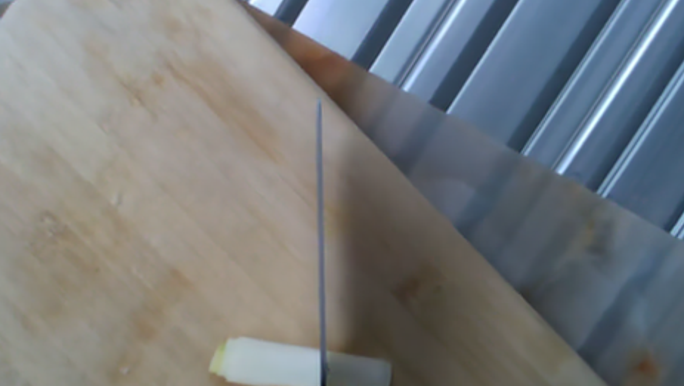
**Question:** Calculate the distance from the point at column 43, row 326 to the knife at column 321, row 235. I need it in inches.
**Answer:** That's roughly 5.0 in.

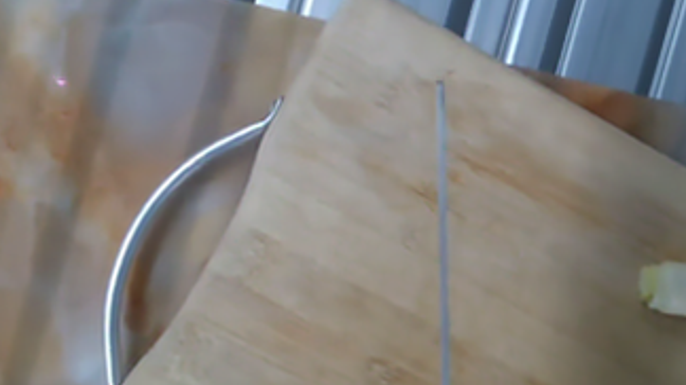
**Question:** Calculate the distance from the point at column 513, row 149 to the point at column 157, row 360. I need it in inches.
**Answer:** That's roughly 5.9 in.

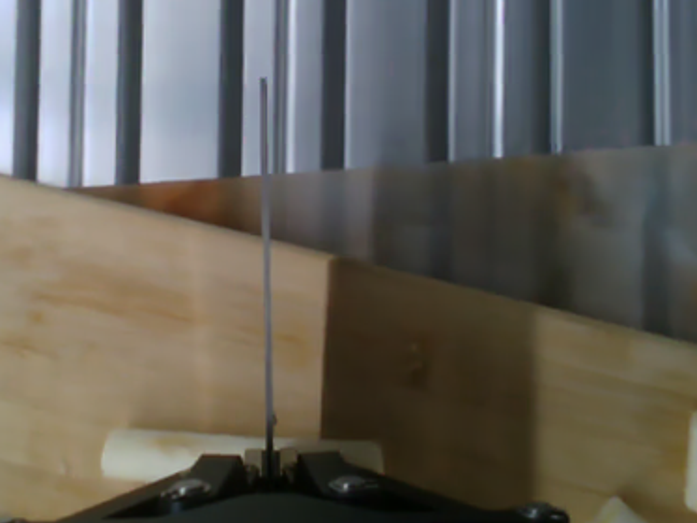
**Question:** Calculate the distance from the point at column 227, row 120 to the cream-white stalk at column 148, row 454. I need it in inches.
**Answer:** That's roughly 5.0 in.

